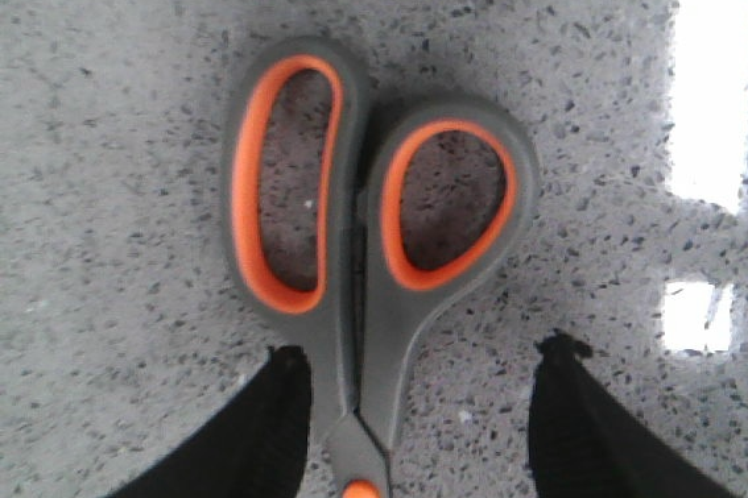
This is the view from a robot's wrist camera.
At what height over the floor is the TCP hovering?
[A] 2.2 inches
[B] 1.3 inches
[A]
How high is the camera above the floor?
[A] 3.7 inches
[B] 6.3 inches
[B]
